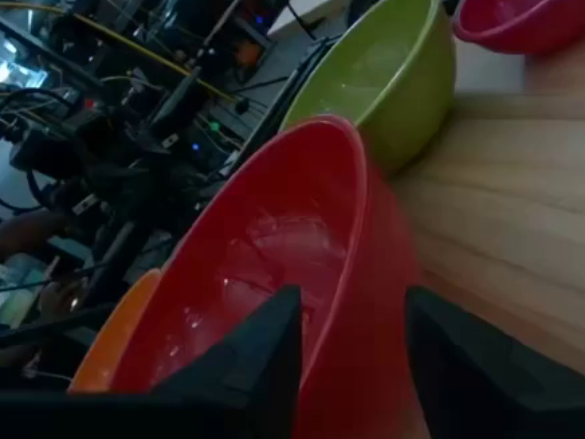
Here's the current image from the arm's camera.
depth of the point at (489,199)
(in cm) Write numbers in words.
Answer: twenty-six centimetres
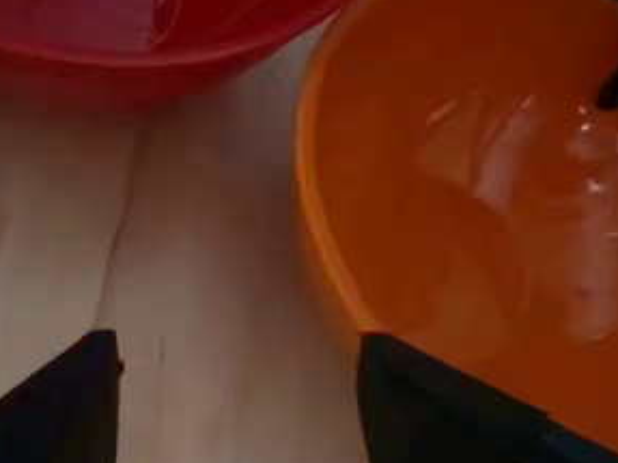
depth of the point at (429,151)
(in cm) Write numbers in words.
Answer: thirty-five centimetres
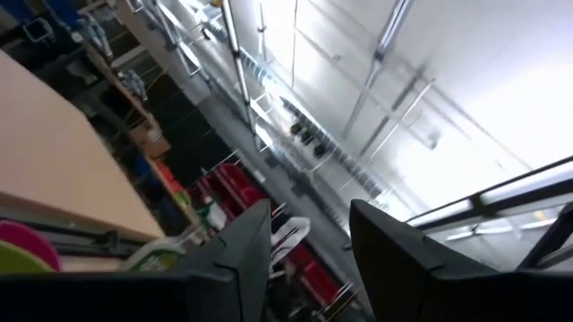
depth of the point at (132,80)
(in cm) Write numbers in words.
Answer: three hundred ten centimetres
